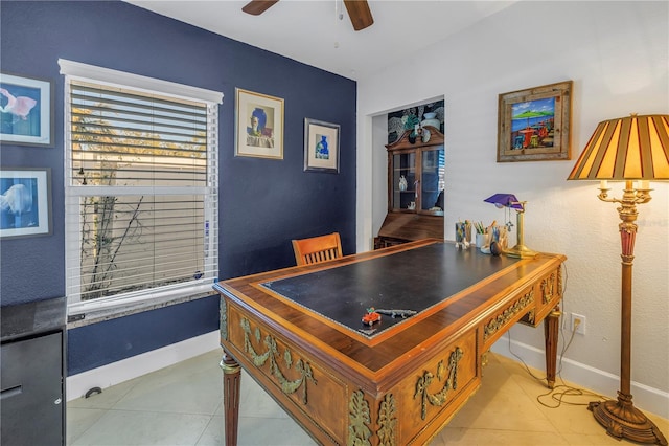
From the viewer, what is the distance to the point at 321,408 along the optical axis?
0.86 metres

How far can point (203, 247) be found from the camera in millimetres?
2480

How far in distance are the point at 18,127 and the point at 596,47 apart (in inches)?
131

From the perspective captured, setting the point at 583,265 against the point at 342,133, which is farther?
the point at 342,133

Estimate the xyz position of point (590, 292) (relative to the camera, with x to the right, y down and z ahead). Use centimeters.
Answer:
(161, 44, 194)

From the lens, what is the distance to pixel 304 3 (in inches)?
81.8

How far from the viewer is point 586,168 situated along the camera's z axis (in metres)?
1.50

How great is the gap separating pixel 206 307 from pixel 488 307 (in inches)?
84.5

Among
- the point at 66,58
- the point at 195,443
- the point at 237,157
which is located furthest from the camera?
the point at 237,157

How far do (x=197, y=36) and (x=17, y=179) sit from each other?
152 cm

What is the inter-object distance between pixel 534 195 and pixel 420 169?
1.46m

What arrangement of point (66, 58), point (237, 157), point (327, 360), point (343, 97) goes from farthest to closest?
point (343, 97) > point (237, 157) > point (66, 58) > point (327, 360)

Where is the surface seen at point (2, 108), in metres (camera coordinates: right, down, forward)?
(-1.78, -0.61, 1.65)

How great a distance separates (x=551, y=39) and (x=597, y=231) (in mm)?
1258

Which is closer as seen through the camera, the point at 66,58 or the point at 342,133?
the point at 66,58

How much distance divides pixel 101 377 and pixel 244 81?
240 cm

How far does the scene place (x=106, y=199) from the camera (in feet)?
6.82

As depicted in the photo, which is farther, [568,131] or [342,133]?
[342,133]

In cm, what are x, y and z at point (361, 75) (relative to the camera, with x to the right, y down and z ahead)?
(28, -157, 329)

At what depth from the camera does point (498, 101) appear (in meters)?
2.24

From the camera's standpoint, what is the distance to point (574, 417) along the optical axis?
5.59ft

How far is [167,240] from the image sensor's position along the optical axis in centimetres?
231

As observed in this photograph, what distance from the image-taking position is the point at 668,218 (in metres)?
1.65
